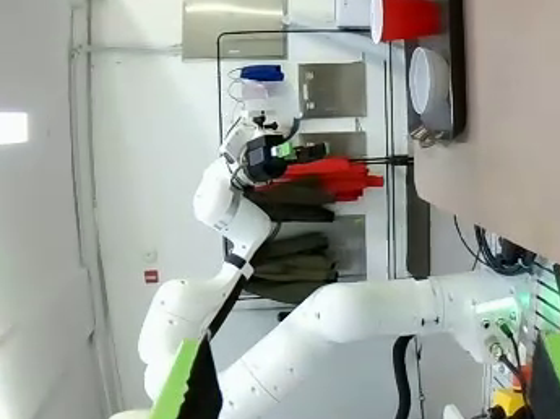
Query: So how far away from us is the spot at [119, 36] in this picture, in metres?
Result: Somewhere near 4.133 metres.
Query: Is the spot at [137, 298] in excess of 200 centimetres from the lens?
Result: yes
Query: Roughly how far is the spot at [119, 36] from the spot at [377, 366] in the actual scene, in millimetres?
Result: About 3149 millimetres apart.
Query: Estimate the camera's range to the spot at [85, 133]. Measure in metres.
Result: The spot at [85, 133] sits about 4.140 metres away.
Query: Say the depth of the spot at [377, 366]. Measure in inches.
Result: Depth: 173.1 inches.
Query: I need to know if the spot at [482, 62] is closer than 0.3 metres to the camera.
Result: no
